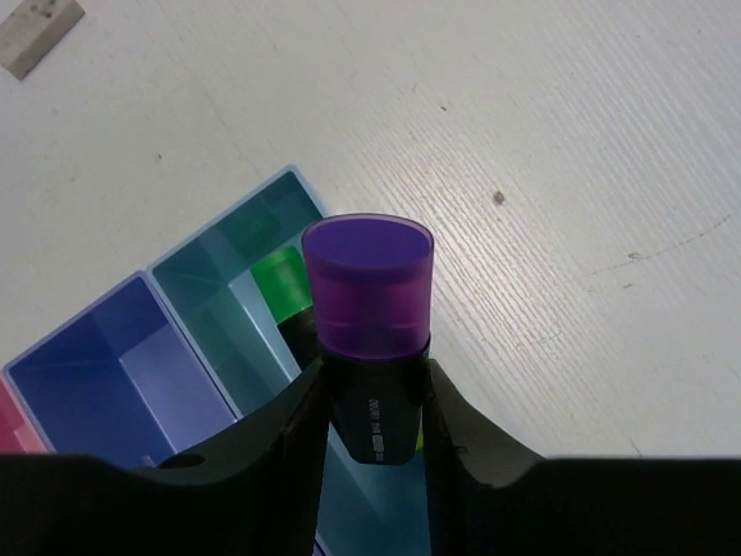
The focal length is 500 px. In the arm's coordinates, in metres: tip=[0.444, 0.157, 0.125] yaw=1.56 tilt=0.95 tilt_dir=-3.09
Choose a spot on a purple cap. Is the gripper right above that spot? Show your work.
Purple cap: pixel (369, 288)
Spot straight below the gripper: (377, 370)
Offset right in the image ≈ 0.004 m
Offset up in the image ≈ 0.020 m
Image right, in the arm's axes = (cos(yaw), sin(yaw)) = (cos(1.56), sin(1.56)) = (0.011, 1.000)
Image up, in the arm's axes = (-sin(yaw), cos(yaw)) = (-1.000, 0.011)
Move = offset right · image right + offset up · image up = 0.004 · (0.011, 1.000) + 0.020 · (-1.000, 0.011) = (-0.020, 0.004) m
Target = tip + move = (0.444, 0.157) + (-0.020, 0.004) = (0.424, 0.161) m
Distance to move = √((-0.020)² + 0.004²) = 0.02040 m
Lined up (within 0.02 m)? 0.02040 ≥ 0.02, so no
